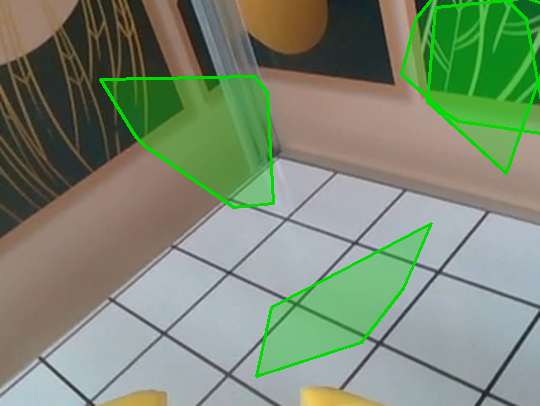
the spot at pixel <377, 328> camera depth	60 centimetres
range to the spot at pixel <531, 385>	51 centimetres
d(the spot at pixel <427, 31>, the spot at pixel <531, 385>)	34 centimetres
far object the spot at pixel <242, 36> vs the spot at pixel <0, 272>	The spot at pixel <242, 36>
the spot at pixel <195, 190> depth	88 centimetres
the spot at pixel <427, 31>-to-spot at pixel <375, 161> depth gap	17 centimetres
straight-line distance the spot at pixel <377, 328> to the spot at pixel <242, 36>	43 centimetres
